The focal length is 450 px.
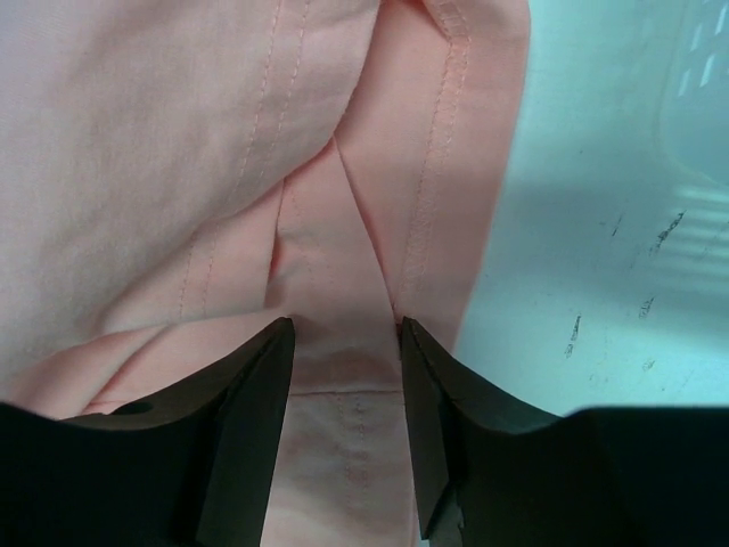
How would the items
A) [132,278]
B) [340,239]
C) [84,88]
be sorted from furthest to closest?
[340,239] > [132,278] > [84,88]

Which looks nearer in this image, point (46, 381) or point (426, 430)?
point (426, 430)

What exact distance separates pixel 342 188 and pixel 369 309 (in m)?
0.040

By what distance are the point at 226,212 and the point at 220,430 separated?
0.066 meters

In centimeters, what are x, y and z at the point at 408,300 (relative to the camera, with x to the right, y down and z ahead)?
(1.4, 0.7, 14.8)

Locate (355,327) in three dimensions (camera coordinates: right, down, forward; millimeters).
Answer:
(-3, 16, 150)

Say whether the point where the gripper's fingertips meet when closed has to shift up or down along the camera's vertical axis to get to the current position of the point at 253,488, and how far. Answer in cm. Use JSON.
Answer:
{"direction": "down", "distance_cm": 3.2}

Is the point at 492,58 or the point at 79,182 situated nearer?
the point at 79,182

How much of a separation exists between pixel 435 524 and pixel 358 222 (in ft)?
0.281

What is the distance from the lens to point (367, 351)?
0.499 feet

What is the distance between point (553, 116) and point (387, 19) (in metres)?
0.056

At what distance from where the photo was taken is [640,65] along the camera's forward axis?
0.419 ft

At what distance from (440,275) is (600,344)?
0.060 meters

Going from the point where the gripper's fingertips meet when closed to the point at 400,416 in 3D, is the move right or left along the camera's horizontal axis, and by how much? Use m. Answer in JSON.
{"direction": "right", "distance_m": 0.019}

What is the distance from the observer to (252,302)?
0.464ft

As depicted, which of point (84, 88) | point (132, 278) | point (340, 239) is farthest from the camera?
point (340, 239)

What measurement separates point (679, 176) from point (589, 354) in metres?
0.063

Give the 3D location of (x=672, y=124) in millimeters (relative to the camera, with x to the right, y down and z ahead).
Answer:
(92, -46, 131)

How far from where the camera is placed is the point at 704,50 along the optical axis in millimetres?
126

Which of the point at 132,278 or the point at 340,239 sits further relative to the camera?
the point at 340,239

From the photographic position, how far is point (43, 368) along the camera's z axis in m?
0.142

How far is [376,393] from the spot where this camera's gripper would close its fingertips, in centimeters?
2.6

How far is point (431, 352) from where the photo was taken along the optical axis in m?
0.113

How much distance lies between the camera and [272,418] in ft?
0.403

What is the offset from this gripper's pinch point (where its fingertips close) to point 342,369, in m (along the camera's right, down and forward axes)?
(-0.001, 0.014, 0.005)

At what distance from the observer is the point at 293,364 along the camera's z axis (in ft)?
0.506

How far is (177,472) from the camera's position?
6.1 cm
